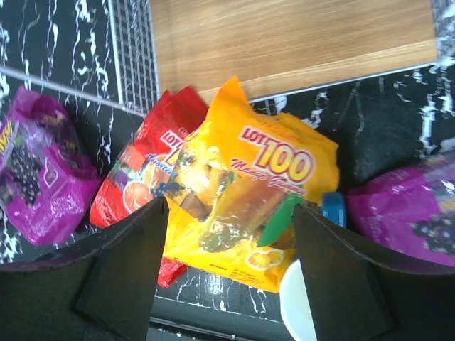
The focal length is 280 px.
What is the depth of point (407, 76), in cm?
27.1
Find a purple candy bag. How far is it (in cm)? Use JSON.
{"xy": [403, 209], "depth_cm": 21.6}
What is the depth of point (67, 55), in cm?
39.7
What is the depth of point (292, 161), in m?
0.234
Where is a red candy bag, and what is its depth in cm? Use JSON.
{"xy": [139, 174], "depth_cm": 29.8}
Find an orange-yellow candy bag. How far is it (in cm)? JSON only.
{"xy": [245, 159], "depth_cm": 22.8}
